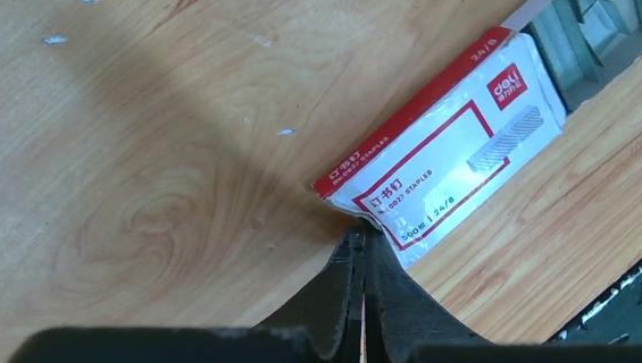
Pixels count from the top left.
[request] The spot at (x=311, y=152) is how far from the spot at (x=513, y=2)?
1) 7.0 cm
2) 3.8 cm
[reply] 1)
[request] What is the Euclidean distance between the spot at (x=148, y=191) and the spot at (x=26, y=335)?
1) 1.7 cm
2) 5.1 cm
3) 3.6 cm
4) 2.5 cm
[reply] 2)
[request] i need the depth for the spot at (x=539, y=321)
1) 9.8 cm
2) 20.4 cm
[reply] 2)
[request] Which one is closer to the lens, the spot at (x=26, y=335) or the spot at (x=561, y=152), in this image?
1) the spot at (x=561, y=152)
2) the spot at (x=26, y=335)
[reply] 2)
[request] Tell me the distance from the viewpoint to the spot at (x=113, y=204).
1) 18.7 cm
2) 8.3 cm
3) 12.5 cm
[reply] 3)
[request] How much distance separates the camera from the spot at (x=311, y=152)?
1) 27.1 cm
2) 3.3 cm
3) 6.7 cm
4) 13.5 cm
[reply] 4)
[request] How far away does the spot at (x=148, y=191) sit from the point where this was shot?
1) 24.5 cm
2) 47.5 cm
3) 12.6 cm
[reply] 3)
